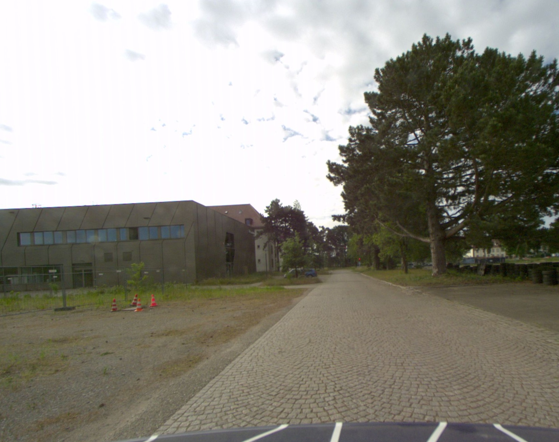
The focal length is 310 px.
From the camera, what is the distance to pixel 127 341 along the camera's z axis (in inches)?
329

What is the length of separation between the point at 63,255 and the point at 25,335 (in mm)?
36653

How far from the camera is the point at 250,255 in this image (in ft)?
201

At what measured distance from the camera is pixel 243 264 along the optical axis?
5677 centimetres

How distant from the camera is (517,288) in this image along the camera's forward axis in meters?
13.2

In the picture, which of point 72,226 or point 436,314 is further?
point 72,226

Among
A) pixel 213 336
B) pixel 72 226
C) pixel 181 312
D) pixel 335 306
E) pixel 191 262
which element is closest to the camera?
pixel 213 336

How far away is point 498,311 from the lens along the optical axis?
25.7ft

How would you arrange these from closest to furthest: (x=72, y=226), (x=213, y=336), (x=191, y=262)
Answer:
1. (x=213, y=336)
2. (x=191, y=262)
3. (x=72, y=226)

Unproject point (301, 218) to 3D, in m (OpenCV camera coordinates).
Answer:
(5.79, -0.51, 73.53)

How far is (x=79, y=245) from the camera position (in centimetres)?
4217

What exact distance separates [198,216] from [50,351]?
33.5 metres

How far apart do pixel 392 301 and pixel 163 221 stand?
3381 cm

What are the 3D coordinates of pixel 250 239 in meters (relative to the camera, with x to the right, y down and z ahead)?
(-5.09, 3.84, 62.11)

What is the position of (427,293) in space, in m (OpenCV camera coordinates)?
(7.30, 3.49, 13.78)

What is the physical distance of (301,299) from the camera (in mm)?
15968

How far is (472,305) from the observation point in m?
9.31

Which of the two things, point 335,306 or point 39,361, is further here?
point 335,306

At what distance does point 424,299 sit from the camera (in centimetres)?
1210

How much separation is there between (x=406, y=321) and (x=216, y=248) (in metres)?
39.6

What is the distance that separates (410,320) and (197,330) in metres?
6.04

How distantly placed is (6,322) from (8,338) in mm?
4088

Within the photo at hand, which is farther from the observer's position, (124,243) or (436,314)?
(124,243)
